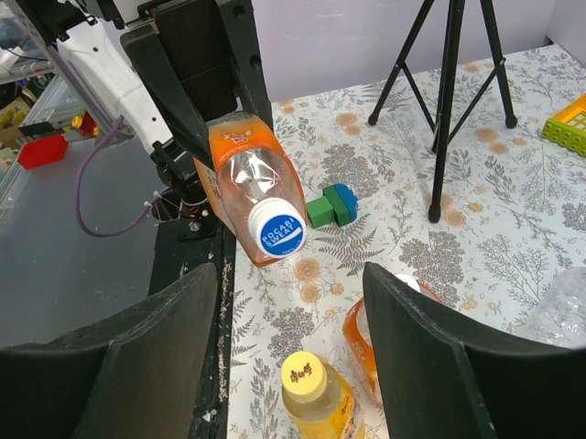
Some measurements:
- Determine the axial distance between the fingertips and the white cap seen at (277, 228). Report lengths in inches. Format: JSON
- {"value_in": 1.7}
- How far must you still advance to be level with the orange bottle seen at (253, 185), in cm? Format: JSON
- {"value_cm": 8.0}
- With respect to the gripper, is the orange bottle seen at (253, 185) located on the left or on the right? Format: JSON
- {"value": "left"}
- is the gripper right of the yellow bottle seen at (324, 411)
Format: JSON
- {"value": false}
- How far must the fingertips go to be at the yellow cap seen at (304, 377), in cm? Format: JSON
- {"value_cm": 12.1}
